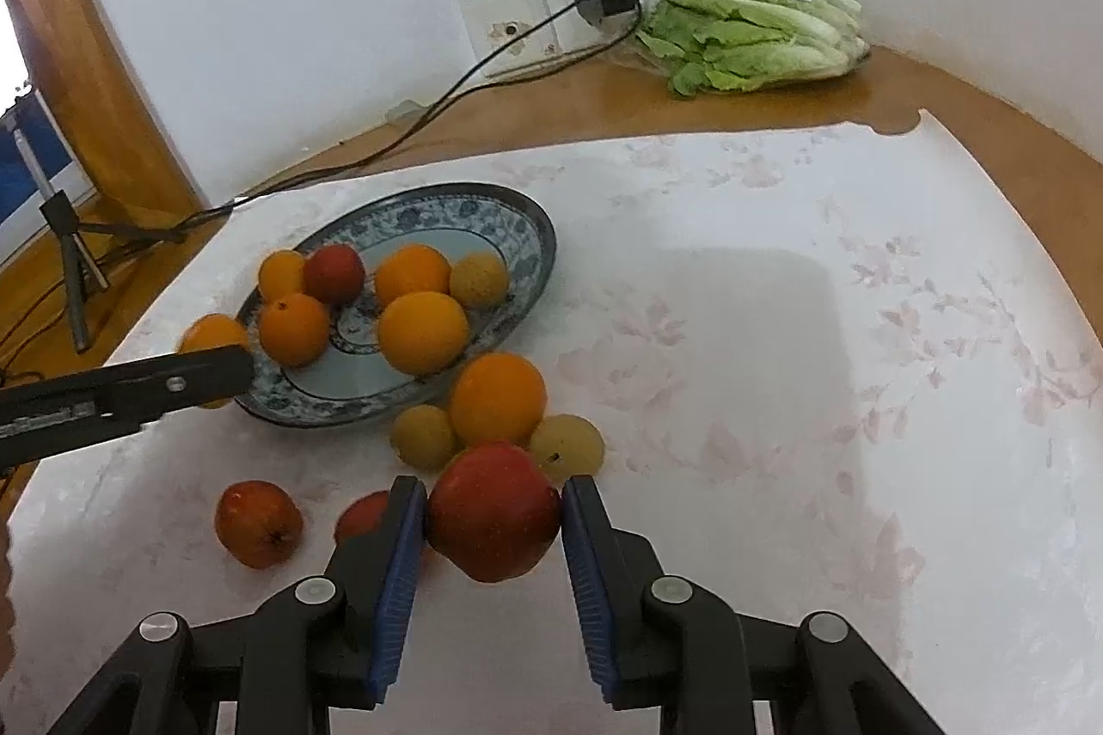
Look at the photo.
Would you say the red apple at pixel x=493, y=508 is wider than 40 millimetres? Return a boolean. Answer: false
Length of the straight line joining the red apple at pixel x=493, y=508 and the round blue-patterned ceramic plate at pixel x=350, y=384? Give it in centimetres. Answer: Best guess: 13.5 centimetres.
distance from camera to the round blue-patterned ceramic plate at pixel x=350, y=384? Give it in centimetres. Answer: Maybe 22.7 centimetres.
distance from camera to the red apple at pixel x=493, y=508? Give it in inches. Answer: It's about 4.3 inches away.
